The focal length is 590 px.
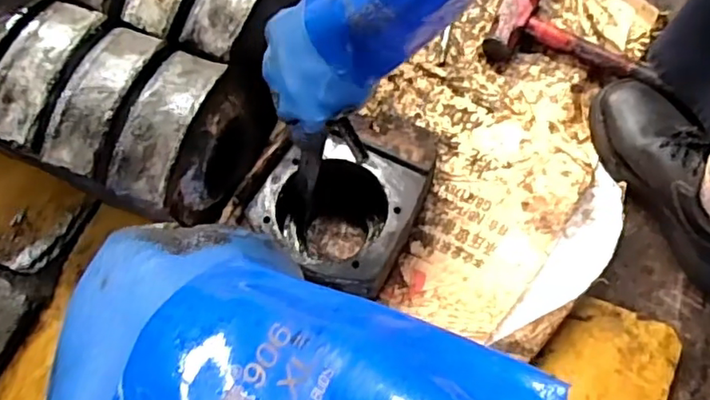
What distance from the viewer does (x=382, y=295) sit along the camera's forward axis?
665 millimetres

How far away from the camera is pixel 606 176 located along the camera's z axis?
69.9 centimetres

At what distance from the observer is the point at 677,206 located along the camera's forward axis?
2.069ft

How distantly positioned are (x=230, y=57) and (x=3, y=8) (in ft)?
0.78

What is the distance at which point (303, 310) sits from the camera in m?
0.17

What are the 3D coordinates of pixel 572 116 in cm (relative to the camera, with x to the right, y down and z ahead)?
(26.7, -10.2, 72.3)

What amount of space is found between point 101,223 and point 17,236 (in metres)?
0.09

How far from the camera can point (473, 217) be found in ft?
2.26

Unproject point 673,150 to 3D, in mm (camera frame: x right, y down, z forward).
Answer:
(342, -53, 629)

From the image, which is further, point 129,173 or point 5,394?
point 5,394

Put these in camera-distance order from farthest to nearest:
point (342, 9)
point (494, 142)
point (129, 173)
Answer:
1. point (494, 142)
2. point (129, 173)
3. point (342, 9)

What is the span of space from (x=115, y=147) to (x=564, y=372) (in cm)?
51.7

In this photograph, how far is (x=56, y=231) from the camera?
27.61 inches

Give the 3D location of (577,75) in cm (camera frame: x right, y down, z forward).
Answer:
(28.0, -15.7, 74.0)

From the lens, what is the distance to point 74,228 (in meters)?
0.70

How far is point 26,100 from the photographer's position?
566 mm

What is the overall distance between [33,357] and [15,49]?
32.3cm

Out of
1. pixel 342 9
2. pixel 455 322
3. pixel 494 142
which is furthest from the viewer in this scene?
pixel 494 142

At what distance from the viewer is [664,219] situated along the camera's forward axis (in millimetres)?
667

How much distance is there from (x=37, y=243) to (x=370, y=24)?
20.09 inches

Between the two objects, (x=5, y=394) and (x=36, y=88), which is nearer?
(x=36, y=88)

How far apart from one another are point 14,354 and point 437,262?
46.7 centimetres

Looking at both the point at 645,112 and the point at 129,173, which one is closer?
the point at 129,173
